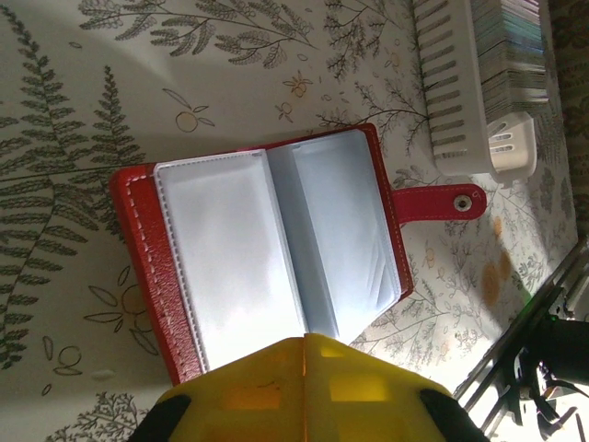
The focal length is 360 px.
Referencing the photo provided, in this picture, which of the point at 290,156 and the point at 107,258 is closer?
the point at 107,258

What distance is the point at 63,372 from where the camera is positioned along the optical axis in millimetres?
105

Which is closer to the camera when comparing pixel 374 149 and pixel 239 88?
pixel 239 88

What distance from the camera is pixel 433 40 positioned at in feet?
0.794

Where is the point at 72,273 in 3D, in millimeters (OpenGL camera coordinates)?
(-69, -16, -108)

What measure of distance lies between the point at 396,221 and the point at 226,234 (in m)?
0.118

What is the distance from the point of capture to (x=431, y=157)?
10.13 inches

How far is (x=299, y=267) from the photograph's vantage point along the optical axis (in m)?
0.157

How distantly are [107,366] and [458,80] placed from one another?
245mm

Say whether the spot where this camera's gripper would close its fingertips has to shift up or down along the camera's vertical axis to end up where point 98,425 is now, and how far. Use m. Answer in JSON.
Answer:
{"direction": "down", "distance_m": 0.029}

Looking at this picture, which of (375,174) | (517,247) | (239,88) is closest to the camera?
(239,88)

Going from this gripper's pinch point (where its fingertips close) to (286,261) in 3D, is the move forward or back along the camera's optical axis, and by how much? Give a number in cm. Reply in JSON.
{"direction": "forward", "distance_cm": 5.4}

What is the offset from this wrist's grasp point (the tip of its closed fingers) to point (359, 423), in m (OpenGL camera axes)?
(0.008, 0.001, 0.035)

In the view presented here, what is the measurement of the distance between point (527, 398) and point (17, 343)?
40.4cm

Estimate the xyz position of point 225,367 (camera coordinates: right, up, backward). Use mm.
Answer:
(-15, -30, -74)

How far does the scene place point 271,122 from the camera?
16.3cm

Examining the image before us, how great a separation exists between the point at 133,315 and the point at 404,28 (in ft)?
0.799

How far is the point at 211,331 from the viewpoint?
0.116m

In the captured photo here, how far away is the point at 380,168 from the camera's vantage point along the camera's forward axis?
0.665 feet

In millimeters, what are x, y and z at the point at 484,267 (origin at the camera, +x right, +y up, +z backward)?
(162, -40, -309)

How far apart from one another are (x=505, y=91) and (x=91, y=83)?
0.219 meters

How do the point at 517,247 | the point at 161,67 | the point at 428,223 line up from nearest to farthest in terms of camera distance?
the point at 161,67
the point at 428,223
the point at 517,247

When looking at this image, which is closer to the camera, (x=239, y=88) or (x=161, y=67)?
(x=161, y=67)

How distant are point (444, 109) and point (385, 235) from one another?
109mm

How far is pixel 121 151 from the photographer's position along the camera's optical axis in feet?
0.393

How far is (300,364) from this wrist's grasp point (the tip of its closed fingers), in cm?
2.0

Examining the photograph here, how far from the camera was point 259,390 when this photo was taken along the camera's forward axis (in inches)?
2.87
